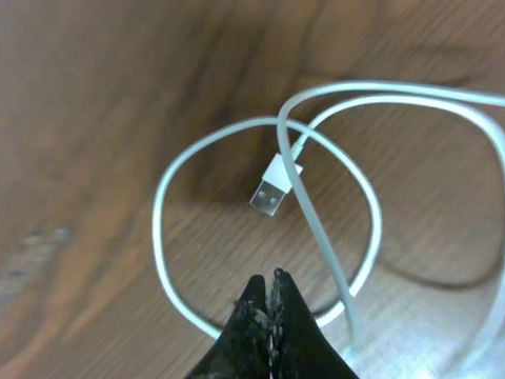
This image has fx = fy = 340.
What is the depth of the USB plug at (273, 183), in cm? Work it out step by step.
Actual size ≈ 1.3 cm
Edges: (262, 178), (288, 191)
Size in pixels = √((288 − 262)² + (191 − 178)²) = 29 px
Distance from the camera = focal length × actual size ÷ size in pixels = 340 × 1.3 ÷ 29 = 15.2 cm
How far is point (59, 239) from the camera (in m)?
0.18
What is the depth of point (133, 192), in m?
0.17
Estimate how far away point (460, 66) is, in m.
0.15
